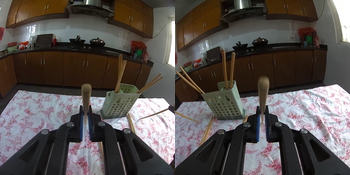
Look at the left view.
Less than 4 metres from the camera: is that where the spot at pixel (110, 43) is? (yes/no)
yes

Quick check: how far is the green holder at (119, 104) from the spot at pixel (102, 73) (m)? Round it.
1.3 metres

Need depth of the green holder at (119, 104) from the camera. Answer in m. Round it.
0.3 metres

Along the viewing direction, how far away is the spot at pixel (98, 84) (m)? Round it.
1.6 metres

